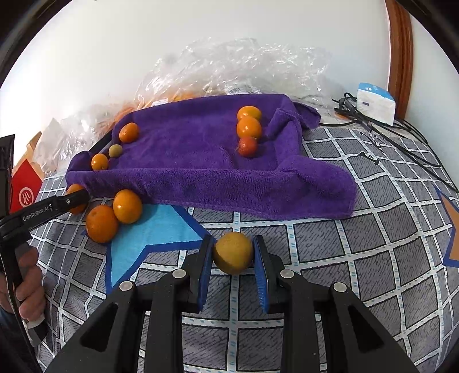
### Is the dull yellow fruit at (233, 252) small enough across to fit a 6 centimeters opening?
Yes.

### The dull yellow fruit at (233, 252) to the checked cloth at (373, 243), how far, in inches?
4.4 inches.

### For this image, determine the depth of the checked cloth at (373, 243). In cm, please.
10.5 centimeters.

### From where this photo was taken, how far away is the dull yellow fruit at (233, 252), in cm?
10.2 centimeters.

